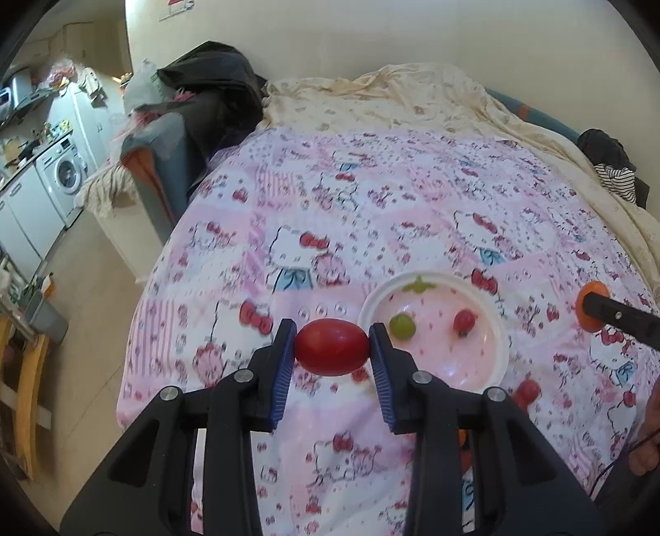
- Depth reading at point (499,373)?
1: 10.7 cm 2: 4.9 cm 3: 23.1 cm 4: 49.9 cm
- 3
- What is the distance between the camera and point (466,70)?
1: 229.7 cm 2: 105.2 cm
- 2
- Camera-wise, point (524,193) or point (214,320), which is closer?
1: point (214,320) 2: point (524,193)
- 1
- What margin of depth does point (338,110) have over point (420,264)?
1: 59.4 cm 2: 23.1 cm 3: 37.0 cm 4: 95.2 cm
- 1
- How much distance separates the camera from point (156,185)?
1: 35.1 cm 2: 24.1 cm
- 1
